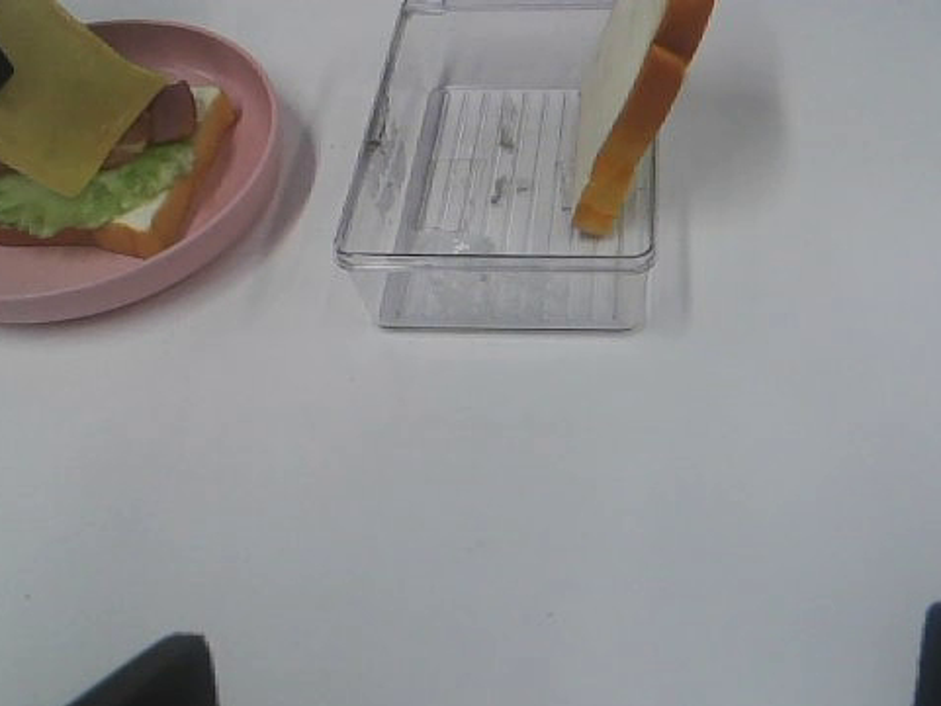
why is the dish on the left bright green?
It isn't, the dish is pink.
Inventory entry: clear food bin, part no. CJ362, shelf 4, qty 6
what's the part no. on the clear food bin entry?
CJ362
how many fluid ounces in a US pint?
There are 16 US fluid ounces in a US pint.
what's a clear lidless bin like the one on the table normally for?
Storing food or small items
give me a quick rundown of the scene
A white tabletop holds a round dish at the left with a partly built sandwich: bread, lettuce, some meat and a yellow cheese-like slice on top. Next to it is a clear plastic container with a slice of bread leaning at its right side. Dark gripper-like parts show at the bottom corners, and most of the lower table is empty.
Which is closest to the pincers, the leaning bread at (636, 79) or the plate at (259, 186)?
the leaning bread
